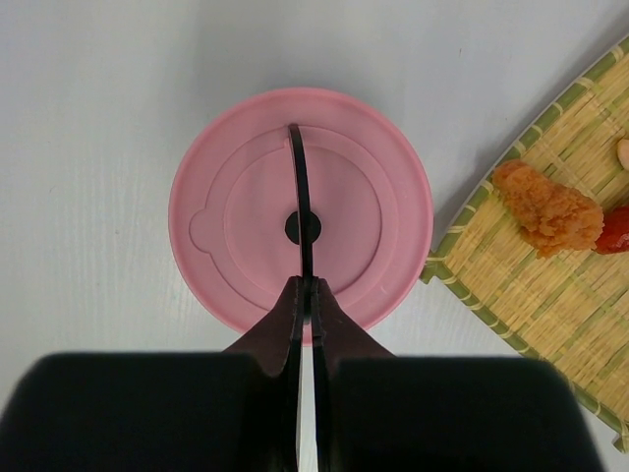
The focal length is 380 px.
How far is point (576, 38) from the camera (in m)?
0.224
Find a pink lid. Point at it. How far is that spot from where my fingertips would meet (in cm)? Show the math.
Where the fingertips would meet: pixel (311, 289), depth ≈ 14.9 cm
Pink lid: pixel (232, 196), depth ≈ 18.6 cm
Forward = object depth − fingertip depth = 18.6 − 14.9 = 3.7 cm
Right of the fingertips ≈ -3.9 cm
Down from the fingertips ≈ -4.0 cm
Distance = √(forward² + right² + down²) = √(3.7² + (-3.9)² + (-4.0)²) = 6.7 cm
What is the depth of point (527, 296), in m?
0.259
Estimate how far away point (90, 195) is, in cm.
24.3
